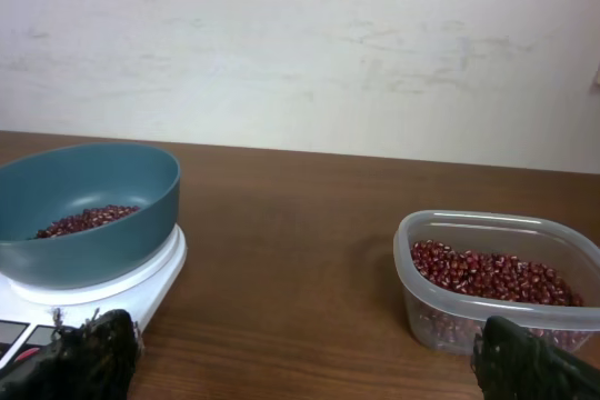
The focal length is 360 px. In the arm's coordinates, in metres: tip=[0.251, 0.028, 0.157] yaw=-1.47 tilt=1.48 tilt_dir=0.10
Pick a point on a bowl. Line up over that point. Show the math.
Bowl: at (40, 189)
Going straight down, the gripper lands: below the picture
Gap right in the picture ≈ -0.261 m
Gap up in the picture ≈ 0.235 m
Picture right, in the arm's axes = (cos(yaw), sin(yaw)) = (cos(-1.47), sin(-1.47)) = (0.101, -0.995)
Picture up, in the arm's axes = (-sin(yaw), cos(yaw)) = (0.995, 0.101)
Move = gap right × picture right + gap up × picture up = -0.261 × (0.101, -0.995) + 0.235 × (0.995, 0.101) = (0.207, 0.283) m
Target = tip + move = (0.251, 0.028) + (0.207, 0.283) = (0.458, 0.311) m
Length of the move = √(0.207² + 0.283²) = 0.351 m
Lined up to begin with (within 0.02 m)? 0.351 ≥ 0.02, so no
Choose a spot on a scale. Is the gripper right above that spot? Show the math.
Scale: at (6, 311)
Going straight down, the gripper lands: below the picture
Gap right in the picture ≈ -0.238 m
Gap up in the picture ≈ 0.133 m
Picture right, in the arm's axes = (cos(yaw), sin(yaw)) = (cos(-1.47), sin(-1.47)) = (0.101, -0.995)
Picture up, in the arm's axes = (-sin(yaw), cos(yaw)) = (0.995, 0.101)
Move = gap right × picture right + gap up × picture up = -0.238 × (0.101, -0.995) + 0.133 × (0.995, 0.101) = (0.108, 0.250) m
Target = tip + move = (0.251, 0.028) + (0.108, 0.250) = (0.359, 0.278) m
Length of the move = √(0.108² + 0.250²) = 0.272 m
Lined up (within 0.02 m)? 0.272 ≥ 0.02, so no
